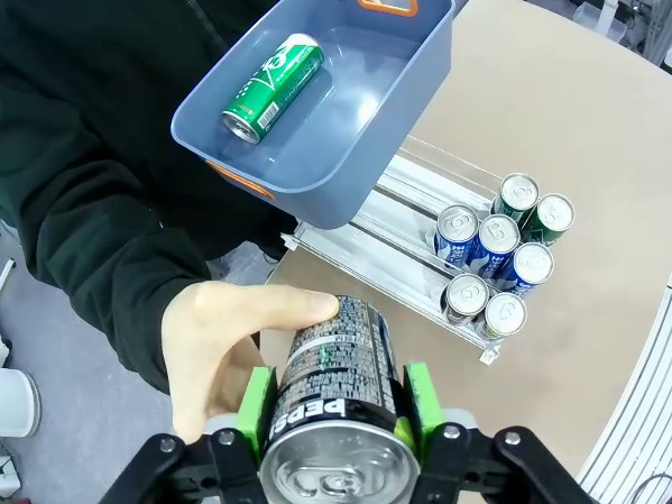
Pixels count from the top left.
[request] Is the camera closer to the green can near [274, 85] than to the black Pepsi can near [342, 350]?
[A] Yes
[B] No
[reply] B
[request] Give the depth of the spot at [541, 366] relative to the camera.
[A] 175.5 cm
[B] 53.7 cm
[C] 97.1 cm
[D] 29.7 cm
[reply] B
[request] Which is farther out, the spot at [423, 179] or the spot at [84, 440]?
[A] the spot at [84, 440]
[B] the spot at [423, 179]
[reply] A
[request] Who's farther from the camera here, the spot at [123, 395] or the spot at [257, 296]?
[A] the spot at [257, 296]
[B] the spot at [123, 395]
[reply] B
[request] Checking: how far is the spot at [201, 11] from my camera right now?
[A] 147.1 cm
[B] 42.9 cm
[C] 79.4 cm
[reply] B
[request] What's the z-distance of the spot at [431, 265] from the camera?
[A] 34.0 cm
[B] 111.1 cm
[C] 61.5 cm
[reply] C
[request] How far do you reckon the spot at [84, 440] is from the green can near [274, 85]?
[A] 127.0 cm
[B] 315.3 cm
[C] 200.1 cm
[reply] C
